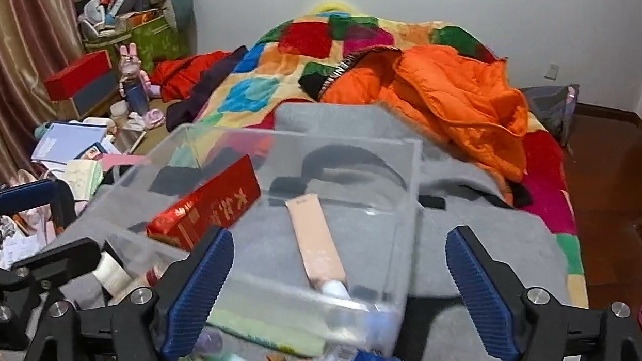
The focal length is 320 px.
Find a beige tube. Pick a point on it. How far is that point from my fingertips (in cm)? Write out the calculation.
Where the fingertips would meet: pixel (339, 236), depth ~ 12.9 cm
Beige tube: pixel (321, 261), depth ~ 24.0 cm
Forward = object depth - fingertip depth = 24.0 - 12.9 = 11.1 cm
Right of the fingertips ~ -1.3 cm
Down from the fingertips ~ 5.2 cm
Straight-line distance = sqrt(forward**2 + right**2 + down**2) = sqrt(11.1**2 + (-1.3)**2 + 5.2**2) = 12.3 cm
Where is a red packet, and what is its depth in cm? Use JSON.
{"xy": [221, 200], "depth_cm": 27.5}
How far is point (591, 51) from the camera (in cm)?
141.9
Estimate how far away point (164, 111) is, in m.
1.07
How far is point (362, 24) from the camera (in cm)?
87.4
